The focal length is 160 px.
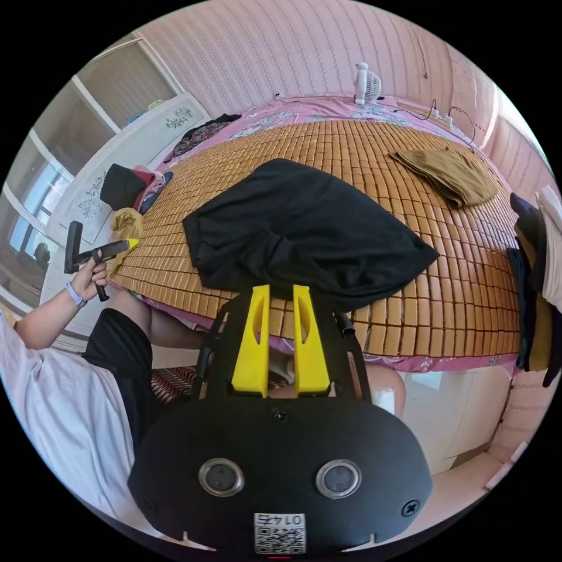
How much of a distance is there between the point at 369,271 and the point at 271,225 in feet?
0.59

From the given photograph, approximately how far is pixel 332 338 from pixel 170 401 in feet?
1.11

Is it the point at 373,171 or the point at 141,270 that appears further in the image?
the point at 141,270

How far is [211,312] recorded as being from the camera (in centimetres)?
26.8

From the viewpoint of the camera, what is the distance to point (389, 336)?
0.18 m

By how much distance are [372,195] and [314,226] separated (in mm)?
138

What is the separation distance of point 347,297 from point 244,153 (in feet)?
1.99

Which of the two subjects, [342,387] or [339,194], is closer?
[342,387]

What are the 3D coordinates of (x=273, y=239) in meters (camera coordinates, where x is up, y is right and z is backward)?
(0.080, -0.016, -0.270)

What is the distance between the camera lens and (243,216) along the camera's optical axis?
31.4 centimetres

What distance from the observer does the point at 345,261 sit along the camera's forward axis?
0.22 meters

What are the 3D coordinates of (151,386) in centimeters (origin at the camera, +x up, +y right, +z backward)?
(-21.5, -28.5, -25.1)

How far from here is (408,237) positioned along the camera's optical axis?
205mm

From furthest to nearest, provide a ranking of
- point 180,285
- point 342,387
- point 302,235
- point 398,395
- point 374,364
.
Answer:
point 180,285
point 302,235
point 374,364
point 398,395
point 342,387

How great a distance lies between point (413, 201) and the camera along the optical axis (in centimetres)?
23.1

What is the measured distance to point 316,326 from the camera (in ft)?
0.27

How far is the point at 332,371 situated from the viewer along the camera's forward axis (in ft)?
0.20

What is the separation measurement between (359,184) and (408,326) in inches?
10.97

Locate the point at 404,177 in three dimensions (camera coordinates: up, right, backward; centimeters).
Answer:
(24.1, 26.8, -25.5)

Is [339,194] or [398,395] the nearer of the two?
[398,395]

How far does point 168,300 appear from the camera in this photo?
1.023 feet

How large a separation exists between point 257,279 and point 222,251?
98mm

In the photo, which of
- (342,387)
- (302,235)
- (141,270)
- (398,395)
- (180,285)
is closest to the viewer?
(342,387)
